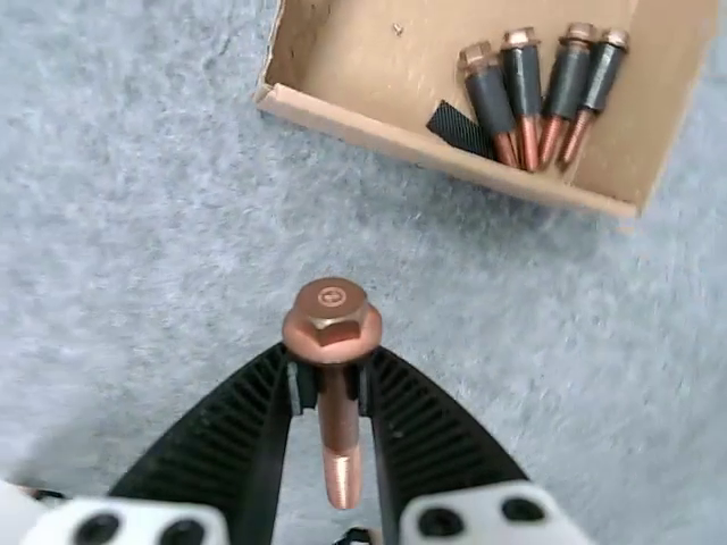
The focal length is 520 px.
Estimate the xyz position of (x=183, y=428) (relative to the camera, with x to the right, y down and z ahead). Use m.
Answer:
(-0.031, 0.031, 0.096)

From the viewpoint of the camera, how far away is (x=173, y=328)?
27.1cm

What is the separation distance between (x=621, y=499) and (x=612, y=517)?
1.5 centimetres

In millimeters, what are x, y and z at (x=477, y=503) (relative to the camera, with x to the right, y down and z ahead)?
(19, 35, 76)

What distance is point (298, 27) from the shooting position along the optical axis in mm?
247

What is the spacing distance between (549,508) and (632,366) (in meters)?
0.334

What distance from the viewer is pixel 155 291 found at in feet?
0.870

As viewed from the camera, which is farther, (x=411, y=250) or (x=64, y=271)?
(x=411, y=250)

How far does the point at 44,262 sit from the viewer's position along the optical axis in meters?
0.249

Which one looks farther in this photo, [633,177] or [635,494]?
[635,494]

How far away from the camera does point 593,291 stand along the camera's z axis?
1.123ft

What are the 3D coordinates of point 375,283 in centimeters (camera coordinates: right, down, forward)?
(1.5, 1.1, 29.8)

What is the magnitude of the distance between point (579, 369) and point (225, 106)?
10.99 inches

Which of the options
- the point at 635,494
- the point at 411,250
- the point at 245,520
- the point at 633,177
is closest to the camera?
the point at 245,520

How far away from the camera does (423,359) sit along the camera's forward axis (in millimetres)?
314

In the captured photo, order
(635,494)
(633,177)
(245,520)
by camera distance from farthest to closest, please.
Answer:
(635,494) > (633,177) > (245,520)

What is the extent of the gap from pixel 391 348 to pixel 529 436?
121mm

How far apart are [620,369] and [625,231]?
0.097 metres

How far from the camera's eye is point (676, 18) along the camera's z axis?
25.0cm

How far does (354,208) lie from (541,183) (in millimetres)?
99

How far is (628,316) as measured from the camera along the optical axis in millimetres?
354

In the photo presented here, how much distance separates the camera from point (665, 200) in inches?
13.62

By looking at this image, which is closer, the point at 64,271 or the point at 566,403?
the point at 64,271
